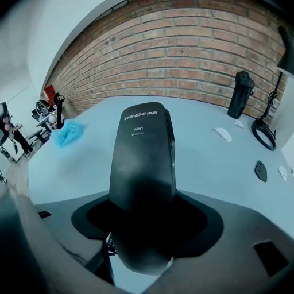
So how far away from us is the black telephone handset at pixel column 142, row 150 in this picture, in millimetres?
Looking through the camera, the black telephone handset at pixel column 142, row 150 is about 87 mm away.
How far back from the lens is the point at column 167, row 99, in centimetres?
The point at column 167, row 99 is at a depth of 48.3 cm.
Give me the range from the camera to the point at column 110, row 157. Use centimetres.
The camera is separated from the point at column 110, row 157 by 22.7 cm.
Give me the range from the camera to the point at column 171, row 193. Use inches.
The distance between the lens and the point at column 171, row 193 is 2.9 in.
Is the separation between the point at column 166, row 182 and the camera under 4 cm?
No.
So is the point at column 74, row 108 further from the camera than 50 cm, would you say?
Yes.
